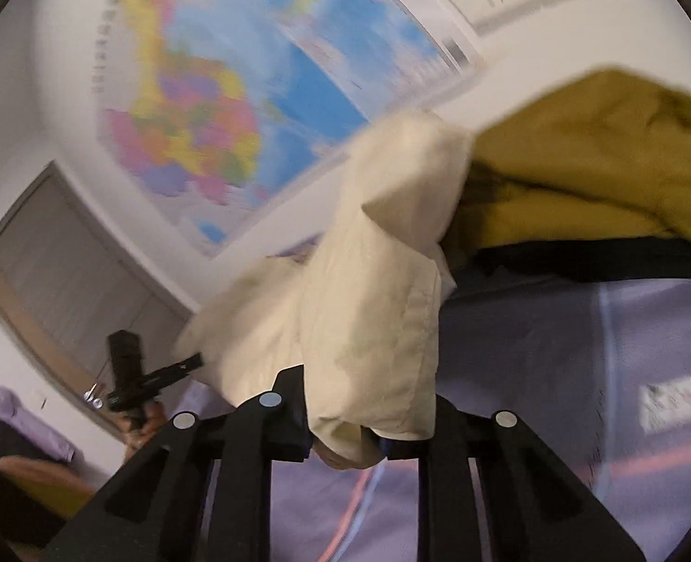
Prompt: I'd like the distance from the camera to point (295,161).
A: 41.4 centimetres
B: 21.8 centimetres
Response: A

Prompt: What's the z-distance of point (147,368) from the camera?
A: 62.6 centimetres
B: 122.4 centimetres
Response: B

Prompt: Is point (128,119) more in the foreground than point (319,484)?
A: No
B: Yes
Response: A

Prompt: Could you estimate how far point (462,231) is from the camera?
A: 58.7 centimetres
B: 20.4 centimetres
C: 34.6 centimetres
D: 99.3 centimetres
Response: B

Prompt: Which is more close to camera, point (443,79) or point (192,151)?
A: point (443,79)
B: point (192,151)
Response: A

